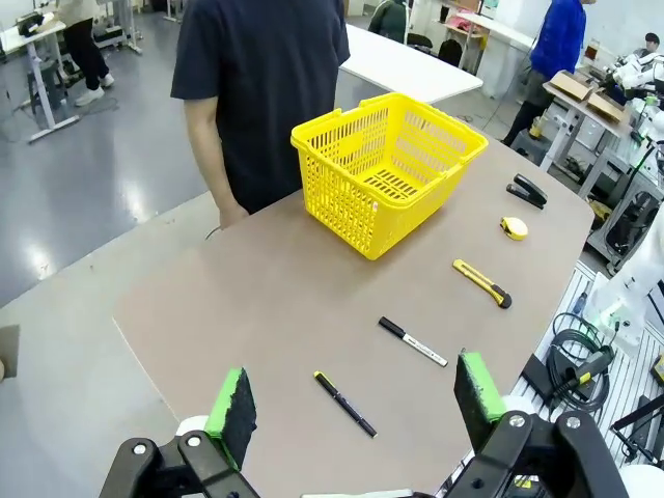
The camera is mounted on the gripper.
- Could you figure out which of the pen near [346, 405] and the spot at [391, 68] is farther away? Tell me briefly.
- I think the spot at [391, 68].
- Please identify which of the spot at [144, 138] and the basket near [389, 171] is nearest the camera. Tell me briefly.
- The basket near [389, 171], I think.
- Can you tell me which is farther away, the spot at [186, 377] or the spot at [297, 266]? Tell me briefly.
- Farther: the spot at [297, 266]
- How far is the pen near [346, 405] away from the basket near [389, 171]? Tell me briefly.
- Looks like 58.7 centimetres.
- What's the distance to the spot at [496, 131] from the camera position? Tell me briefly.
- Close to 306.5 centimetres.
